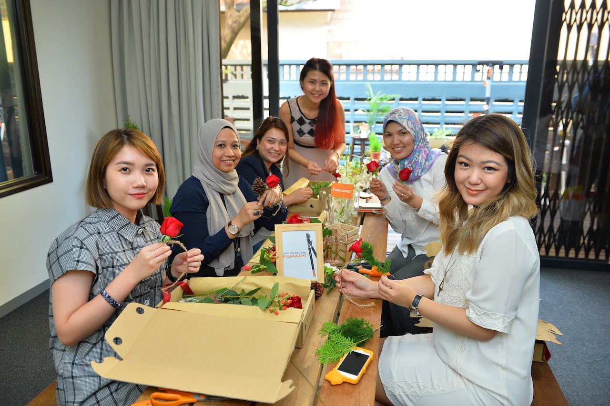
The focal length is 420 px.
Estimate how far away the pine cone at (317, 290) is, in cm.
145.8
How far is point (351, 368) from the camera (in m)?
1.071
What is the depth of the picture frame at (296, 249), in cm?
151.7
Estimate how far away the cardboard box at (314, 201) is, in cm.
242.6
